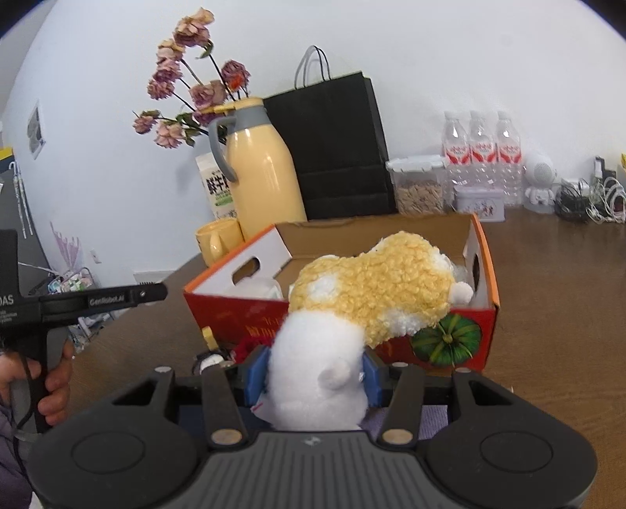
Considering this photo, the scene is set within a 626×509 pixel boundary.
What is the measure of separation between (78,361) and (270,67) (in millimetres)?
787

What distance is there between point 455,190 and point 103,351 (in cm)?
71.6

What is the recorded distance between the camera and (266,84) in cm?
62.8

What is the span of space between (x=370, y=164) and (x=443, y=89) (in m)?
0.266

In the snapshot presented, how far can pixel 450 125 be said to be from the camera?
0.524m

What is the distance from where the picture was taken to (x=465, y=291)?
12.7 cm

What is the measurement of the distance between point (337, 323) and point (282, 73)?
2.403 ft

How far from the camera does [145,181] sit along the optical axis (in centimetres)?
94.0

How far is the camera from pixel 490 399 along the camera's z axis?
2.78 inches

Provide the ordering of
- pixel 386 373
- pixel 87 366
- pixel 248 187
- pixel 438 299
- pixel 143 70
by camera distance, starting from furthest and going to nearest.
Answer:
pixel 143 70, pixel 248 187, pixel 87 366, pixel 438 299, pixel 386 373

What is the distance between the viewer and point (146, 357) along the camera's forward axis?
34.6cm

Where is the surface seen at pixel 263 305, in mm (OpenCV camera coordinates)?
(-47, 21, 269)

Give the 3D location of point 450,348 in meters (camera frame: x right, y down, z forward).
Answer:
(0.110, 0.053, 0.213)

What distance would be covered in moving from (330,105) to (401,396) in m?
0.600

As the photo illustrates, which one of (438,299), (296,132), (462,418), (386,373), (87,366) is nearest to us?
(462,418)

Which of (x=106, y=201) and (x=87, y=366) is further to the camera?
(x=106, y=201)

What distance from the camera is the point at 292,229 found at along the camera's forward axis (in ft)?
1.596

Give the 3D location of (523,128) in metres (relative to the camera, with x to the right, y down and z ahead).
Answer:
(0.481, -0.354, 0.468)

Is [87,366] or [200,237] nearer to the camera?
[87,366]

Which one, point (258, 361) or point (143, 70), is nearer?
point (258, 361)

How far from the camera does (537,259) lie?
13.53 inches

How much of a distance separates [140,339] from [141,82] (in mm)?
936

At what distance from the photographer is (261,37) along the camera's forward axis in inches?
21.80
